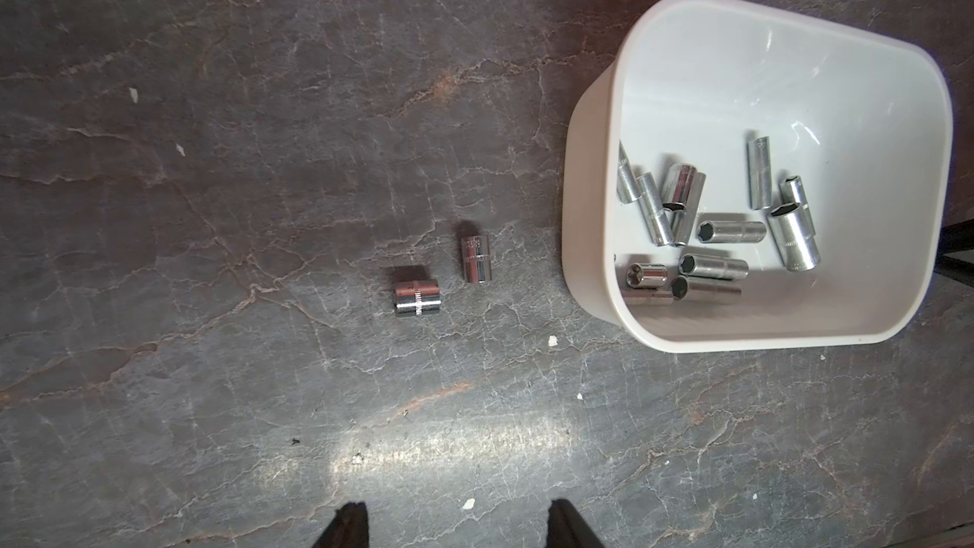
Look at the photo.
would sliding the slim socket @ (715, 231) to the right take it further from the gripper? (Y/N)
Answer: Y
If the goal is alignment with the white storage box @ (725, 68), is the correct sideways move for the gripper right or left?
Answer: right
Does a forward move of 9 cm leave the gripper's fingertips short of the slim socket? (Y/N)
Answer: Y
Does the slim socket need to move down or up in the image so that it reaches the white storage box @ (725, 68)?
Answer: up
